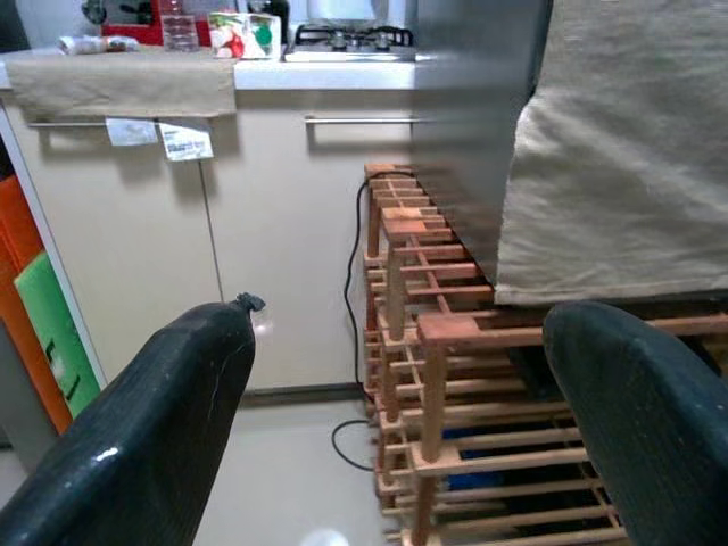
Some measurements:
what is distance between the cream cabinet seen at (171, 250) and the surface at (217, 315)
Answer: Approximately 84.0 centimeters
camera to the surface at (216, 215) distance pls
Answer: Approximately 83.1 centimeters
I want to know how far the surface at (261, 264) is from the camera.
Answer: Approximately 88.6 centimeters
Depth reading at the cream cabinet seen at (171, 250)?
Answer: Approximately 85.4 centimeters
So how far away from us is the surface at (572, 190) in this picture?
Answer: Approximately 35.9 centimeters
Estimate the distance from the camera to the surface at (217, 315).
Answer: Approximately 8.6 centimeters
